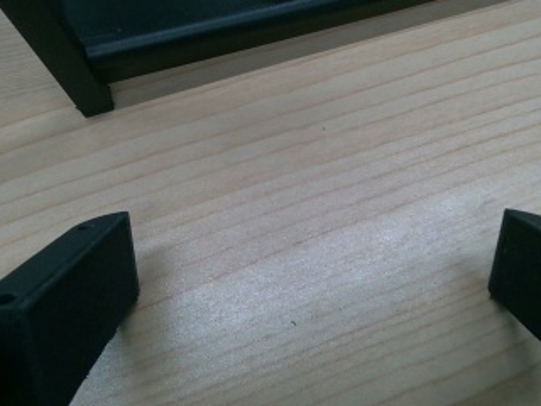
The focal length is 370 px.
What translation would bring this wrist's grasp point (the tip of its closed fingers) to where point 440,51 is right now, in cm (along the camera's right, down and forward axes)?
(4.2, -5.5, 0.0)

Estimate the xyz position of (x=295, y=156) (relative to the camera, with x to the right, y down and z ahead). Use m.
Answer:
(0.006, -0.012, 0.096)

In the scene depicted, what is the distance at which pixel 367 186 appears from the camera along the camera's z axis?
0.092 meters

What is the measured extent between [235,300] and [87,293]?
3.1 cm

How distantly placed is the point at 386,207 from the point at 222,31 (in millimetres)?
64

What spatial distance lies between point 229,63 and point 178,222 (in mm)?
54

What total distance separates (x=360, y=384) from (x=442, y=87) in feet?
0.278

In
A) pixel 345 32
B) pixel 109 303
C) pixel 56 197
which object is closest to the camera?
pixel 109 303

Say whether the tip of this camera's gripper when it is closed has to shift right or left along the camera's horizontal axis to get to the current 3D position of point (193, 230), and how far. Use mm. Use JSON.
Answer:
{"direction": "left", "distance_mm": 29}

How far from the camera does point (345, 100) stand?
0.105 meters

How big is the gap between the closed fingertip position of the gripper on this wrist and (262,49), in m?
0.057

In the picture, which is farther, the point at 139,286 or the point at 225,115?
the point at 225,115

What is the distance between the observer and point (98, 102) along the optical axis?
0.099m

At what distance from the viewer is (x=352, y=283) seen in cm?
8.2

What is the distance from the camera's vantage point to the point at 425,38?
0.117 metres

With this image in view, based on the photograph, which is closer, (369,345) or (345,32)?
(369,345)

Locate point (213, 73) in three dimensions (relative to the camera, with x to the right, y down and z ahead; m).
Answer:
(-0.017, -0.039, 0.110)

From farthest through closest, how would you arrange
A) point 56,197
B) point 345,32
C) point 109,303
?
point 345,32 > point 56,197 > point 109,303

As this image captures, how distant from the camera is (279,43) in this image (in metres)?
0.116

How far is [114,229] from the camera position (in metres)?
0.067

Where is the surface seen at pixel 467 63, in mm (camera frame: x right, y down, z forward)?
(60, -43, 111)

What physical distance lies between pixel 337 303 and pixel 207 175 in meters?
0.045

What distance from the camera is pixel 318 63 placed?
11.2cm

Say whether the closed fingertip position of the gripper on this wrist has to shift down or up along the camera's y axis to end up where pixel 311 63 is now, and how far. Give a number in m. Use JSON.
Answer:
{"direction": "up", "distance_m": 0.050}

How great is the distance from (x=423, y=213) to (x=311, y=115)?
4.0 centimetres

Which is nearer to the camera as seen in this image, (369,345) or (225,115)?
(369,345)

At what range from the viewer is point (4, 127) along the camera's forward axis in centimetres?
10.2
